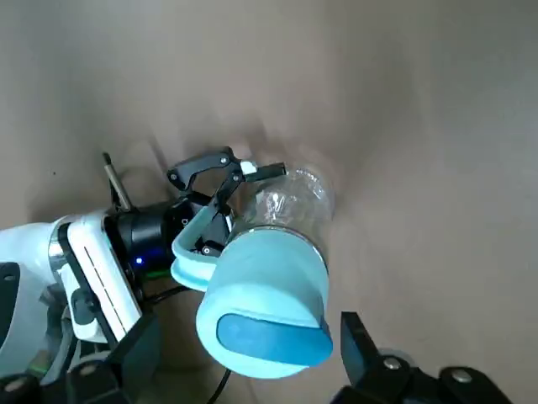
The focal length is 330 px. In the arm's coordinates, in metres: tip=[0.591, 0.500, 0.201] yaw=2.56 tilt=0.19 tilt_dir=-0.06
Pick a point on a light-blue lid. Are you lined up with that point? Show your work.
Light-blue lid: at (265, 289)
Where the gripper would land: (252, 317)
Gap right in the image ~ 0.008 m
Gap up in the image ~ 0.021 m
Image right, in the arm's axes = (cos(yaw), sin(yaw)) = (cos(2.56), sin(2.56)) = (-0.836, 0.549)
Image up, in the arm's axes = (-sin(yaw), cos(yaw)) = (-0.549, -0.836)
Move = gap right * image right + gap up * image up = 0.008 * (-0.836, 0.549) + 0.021 * (-0.549, -0.836) = (-0.018, -0.013) m
Goal = tip + move = (0.591, 0.500) + (-0.018, -0.013) = (0.573, 0.487) m
Distance to move = sqrt((-0.018)**2 + (-0.013)**2) = 0.022 m
Lined up (within 0.02 m)? 0.022 >= 0.02, so no
